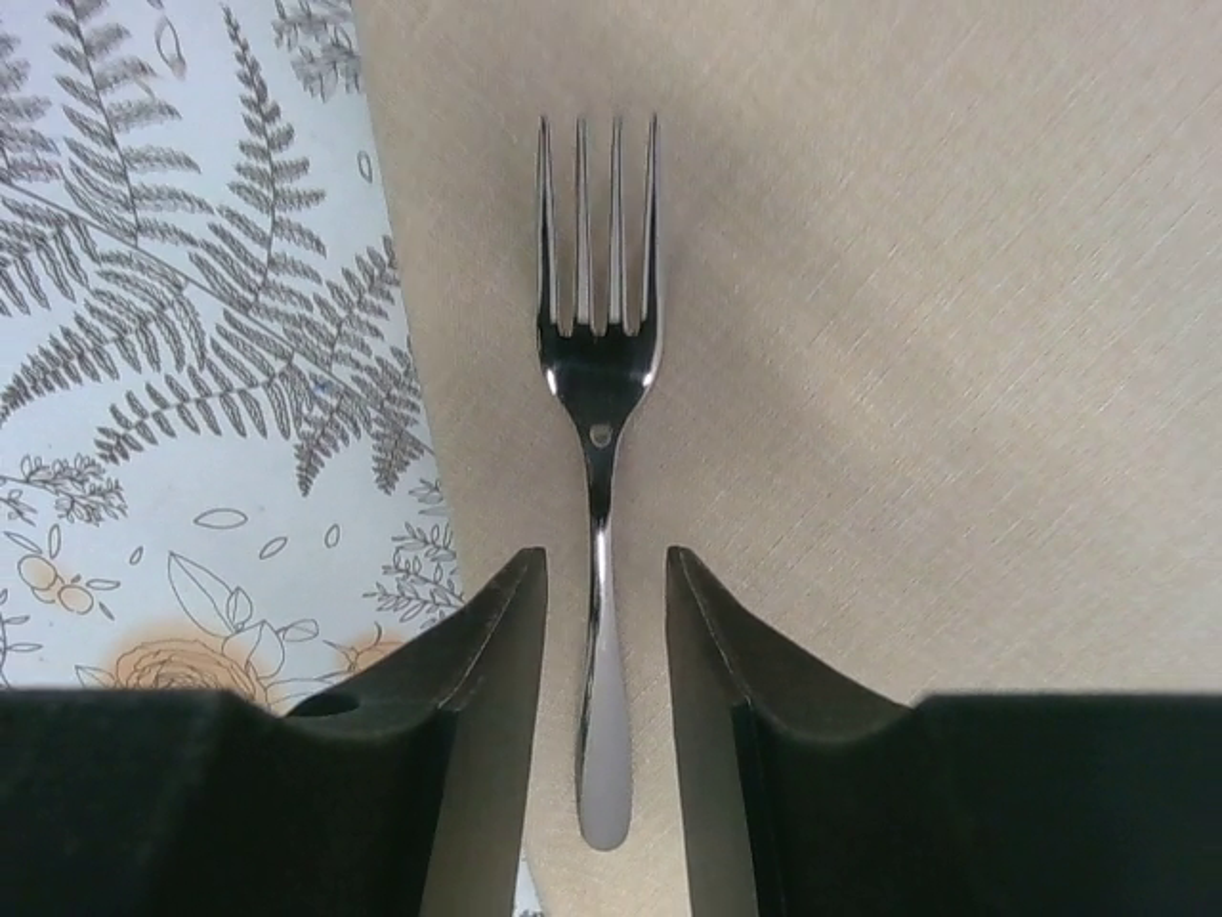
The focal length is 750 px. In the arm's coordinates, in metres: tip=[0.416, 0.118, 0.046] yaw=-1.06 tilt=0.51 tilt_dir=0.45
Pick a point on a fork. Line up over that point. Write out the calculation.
Fork: at (600, 358)
Spot straight below the gripper: (602, 510)
Gap right in the picture ≈ -0.001 m
Gap up in the picture ≈ 0.036 m
Picture right, in the arm's axes = (cos(yaw), sin(yaw)) = (cos(-1.06), sin(-1.06)) = (0.489, -0.872)
Picture up, in the arm's axes = (-sin(yaw), cos(yaw)) = (0.872, 0.489)
Move = gap right × picture right + gap up × picture up = -0.001 × (0.489, -0.872) + 0.036 × (0.872, 0.489) = (0.031, 0.018) m
Goal = tip + move = (0.416, 0.118) + (0.031, 0.018) = (0.447, 0.136) m
Length of the move = √(0.031² + 0.018²) = 0.036 m
Lined up to begin with (within 0.02 m)? 0.036 ≥ 0.02, so no
